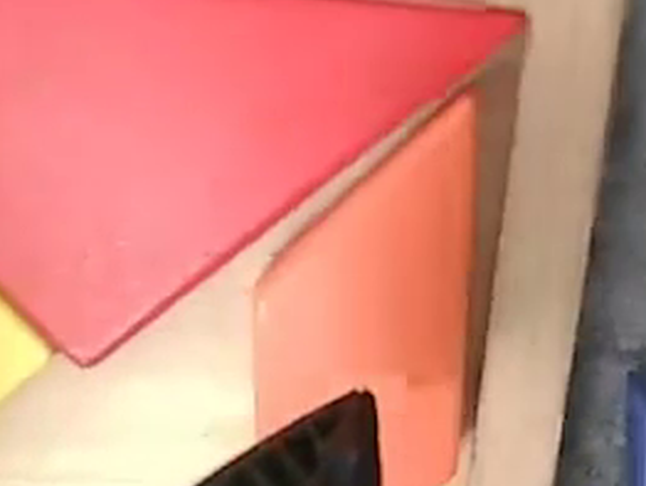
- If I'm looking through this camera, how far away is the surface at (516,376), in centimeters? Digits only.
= 13.3
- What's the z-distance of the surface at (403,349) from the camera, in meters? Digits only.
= 0.136
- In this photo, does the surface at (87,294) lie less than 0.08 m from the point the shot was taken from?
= Nope.
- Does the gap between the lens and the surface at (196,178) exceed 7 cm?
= Yep.
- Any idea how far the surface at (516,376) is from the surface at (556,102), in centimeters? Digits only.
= 3.4
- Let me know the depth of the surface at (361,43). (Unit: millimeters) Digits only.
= 125
